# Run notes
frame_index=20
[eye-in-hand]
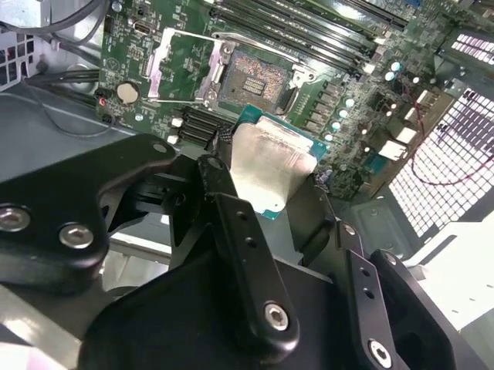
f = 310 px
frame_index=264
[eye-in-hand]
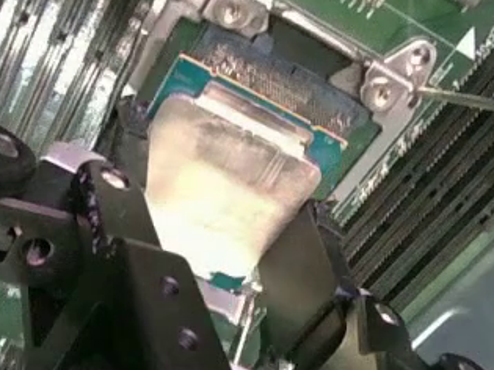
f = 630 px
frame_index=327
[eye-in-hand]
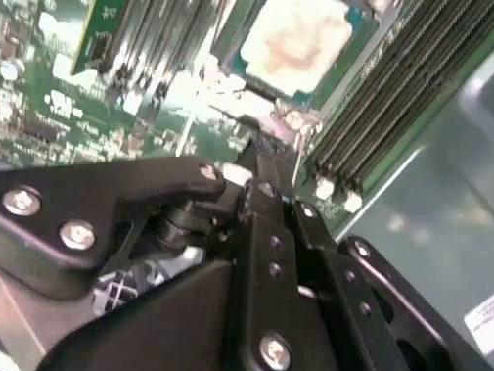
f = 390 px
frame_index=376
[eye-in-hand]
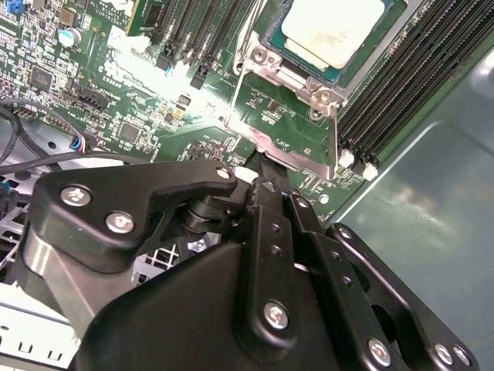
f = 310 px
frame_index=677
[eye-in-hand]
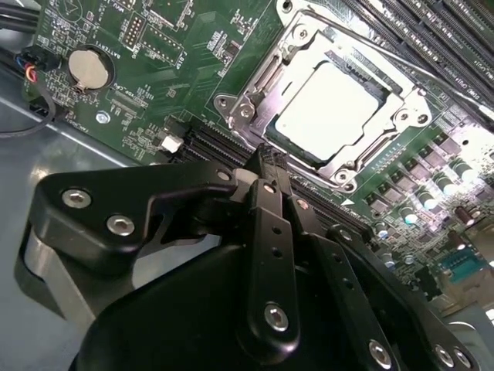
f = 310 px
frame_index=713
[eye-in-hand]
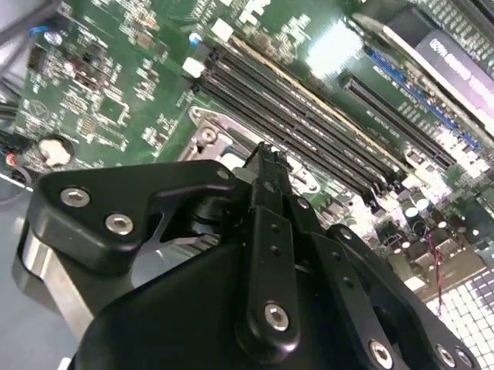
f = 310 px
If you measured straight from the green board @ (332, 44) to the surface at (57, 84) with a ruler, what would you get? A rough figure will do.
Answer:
162 millimetres
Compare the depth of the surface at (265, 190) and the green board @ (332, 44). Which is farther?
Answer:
The green board @ (332, 44)
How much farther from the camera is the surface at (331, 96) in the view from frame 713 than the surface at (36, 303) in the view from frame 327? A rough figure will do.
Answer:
113 millimetres
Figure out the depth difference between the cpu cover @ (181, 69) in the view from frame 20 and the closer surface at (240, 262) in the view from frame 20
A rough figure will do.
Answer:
218 millimetres
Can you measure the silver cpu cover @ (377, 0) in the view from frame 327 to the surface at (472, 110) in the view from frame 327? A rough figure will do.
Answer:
73 millimetres
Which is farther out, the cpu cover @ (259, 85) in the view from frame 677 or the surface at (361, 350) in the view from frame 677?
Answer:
The cpu cover @ (259, 85) in the view from frame 677
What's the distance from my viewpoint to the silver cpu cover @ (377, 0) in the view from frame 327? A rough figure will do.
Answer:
178 millimetres
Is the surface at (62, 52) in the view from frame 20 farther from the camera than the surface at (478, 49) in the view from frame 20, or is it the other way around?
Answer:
The surface at (62, 52) in the view from frame 20
